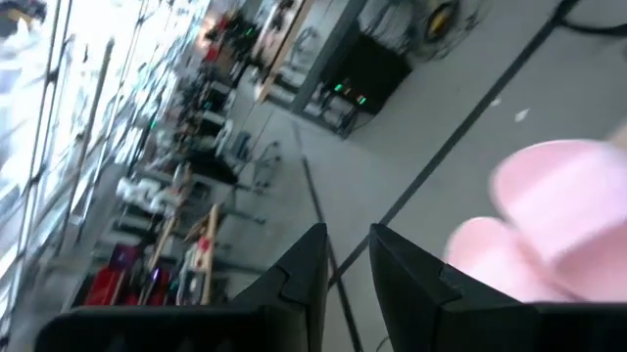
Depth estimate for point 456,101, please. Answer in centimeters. approx. 178.5cm
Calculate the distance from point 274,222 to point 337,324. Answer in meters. approx. 1.657m
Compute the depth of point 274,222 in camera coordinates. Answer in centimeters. approx. 350.2cm
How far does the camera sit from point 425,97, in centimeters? approx. 202.3cm
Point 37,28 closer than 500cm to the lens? yes
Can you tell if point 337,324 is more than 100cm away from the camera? yes
